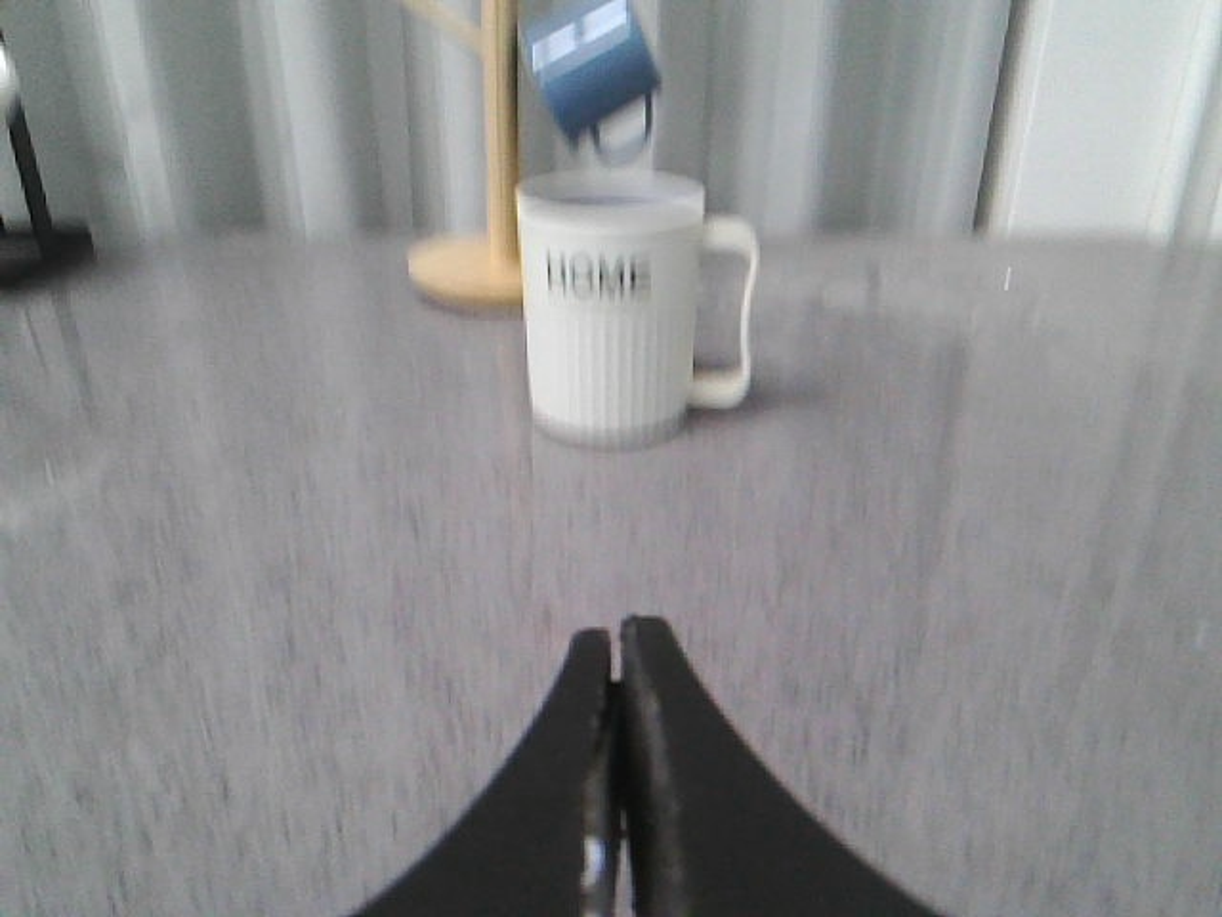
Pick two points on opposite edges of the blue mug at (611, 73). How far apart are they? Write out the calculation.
Actual span ~ 6.7 cm
Opposite edges: (546, 104), (650, 56)
Span in pixels = sqrt((650 - 546)**2 + (104 - 56)**2) = 115 px
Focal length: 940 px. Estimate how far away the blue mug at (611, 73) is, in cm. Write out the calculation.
Distance = focal length * actual span / span in pixels = 940 * 6.7 / 115 = 54.8 cm
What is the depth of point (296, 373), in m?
0.497
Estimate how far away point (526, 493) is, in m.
0.383
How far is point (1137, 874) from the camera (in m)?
0.221
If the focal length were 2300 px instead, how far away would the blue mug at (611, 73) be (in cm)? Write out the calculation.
Distance = focal length * actual span / span in pixels = 2300 * 6.7 / 115 = 134.0 cm
